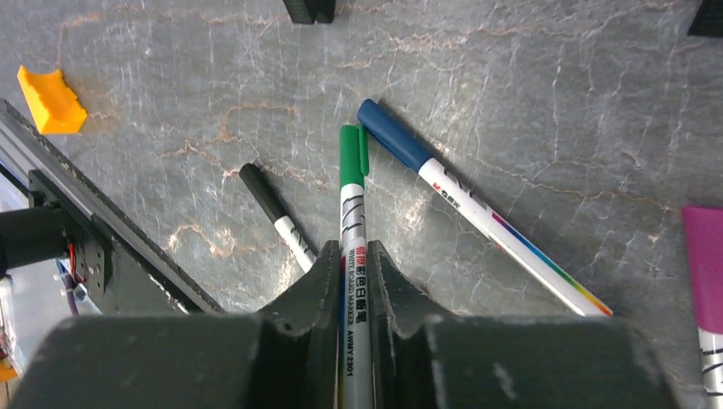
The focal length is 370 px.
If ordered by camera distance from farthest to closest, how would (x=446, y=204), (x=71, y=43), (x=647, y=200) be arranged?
(x=71, y=43) → (x=446, y=204) → (x=647, y=200)

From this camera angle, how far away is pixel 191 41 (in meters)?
0.250

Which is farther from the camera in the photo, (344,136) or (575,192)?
(344,136)

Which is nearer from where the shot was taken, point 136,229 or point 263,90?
point 263,90

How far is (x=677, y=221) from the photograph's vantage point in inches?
4.92

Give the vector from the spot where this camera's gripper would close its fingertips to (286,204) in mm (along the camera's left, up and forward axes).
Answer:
(44, 18, 79)

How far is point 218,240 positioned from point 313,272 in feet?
0.638

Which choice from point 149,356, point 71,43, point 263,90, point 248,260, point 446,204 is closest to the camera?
point 149,356

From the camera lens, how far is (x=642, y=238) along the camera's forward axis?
13.1cm

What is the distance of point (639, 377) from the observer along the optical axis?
31 mm

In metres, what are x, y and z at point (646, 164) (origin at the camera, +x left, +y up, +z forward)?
(-0.100, 0.014, 0.127)

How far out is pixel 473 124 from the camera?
157 mm

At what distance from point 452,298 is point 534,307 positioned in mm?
37

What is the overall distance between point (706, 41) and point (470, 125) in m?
0.076

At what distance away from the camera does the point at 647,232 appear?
13.0 cm

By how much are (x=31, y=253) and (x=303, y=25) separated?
40.5cm

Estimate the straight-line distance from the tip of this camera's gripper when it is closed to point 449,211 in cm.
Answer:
5.0

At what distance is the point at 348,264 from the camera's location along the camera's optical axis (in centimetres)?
12.3

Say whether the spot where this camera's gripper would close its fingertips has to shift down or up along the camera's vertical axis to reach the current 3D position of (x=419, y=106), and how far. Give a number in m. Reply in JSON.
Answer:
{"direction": "up", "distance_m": 0.063}

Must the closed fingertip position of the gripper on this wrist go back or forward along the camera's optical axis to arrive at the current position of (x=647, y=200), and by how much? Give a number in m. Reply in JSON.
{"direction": "back", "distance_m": 0.021}

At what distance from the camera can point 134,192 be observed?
0.338m

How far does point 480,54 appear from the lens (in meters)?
0.149

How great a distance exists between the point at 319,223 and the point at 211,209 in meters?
0.105

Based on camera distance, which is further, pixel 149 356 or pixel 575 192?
pixel 575 192

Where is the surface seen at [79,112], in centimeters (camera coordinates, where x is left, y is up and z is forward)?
(27.7, 9.2, 36.0)

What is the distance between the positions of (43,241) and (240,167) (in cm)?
31.2

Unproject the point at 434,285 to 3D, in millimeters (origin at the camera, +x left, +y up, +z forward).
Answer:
(-37, -40, 182)
